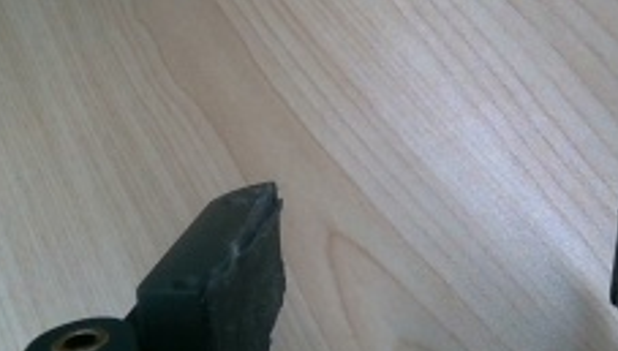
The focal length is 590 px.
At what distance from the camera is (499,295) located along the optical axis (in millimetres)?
124

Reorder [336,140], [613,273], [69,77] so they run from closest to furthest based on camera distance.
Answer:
[613,273]
[336,140]
[69,77]

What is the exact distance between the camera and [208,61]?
17.7cm

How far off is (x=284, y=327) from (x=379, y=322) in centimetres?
2.2

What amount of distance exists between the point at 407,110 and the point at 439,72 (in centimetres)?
1.4

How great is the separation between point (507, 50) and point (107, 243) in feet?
0.377

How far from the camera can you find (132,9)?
0.639 ft

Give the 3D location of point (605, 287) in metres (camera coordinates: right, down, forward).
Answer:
(0.063, 0.024, 0.117)

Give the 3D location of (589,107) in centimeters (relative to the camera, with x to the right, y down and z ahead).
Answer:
(6.8, -1.7, 13.5)

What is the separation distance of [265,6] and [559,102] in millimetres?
90

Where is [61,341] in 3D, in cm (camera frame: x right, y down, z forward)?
(-2.7, 1.9, 7.0)

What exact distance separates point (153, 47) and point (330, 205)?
0.079m

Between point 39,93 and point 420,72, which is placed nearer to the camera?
point 420,72

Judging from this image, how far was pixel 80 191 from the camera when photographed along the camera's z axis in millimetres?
170

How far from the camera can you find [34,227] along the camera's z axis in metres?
0.170

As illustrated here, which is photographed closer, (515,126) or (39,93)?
(515,126)

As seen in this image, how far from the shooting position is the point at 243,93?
0.168 m

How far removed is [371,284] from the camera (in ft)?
0.440

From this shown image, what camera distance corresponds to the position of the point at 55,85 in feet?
0.623

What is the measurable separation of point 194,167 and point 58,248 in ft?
0.134

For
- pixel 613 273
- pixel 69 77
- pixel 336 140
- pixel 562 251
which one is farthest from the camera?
pixel 69 77

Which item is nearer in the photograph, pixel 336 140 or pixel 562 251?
pixel 562 251

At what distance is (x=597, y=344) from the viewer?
113mm
